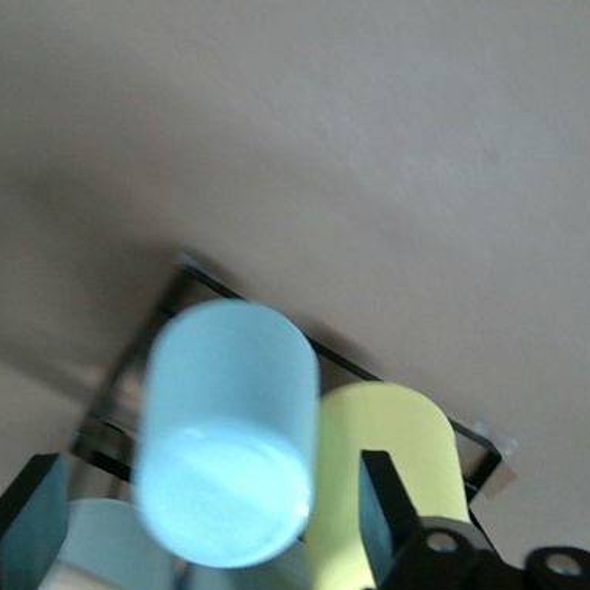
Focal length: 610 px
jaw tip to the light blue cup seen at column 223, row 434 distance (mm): 28
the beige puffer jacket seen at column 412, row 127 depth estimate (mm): Not in frame.
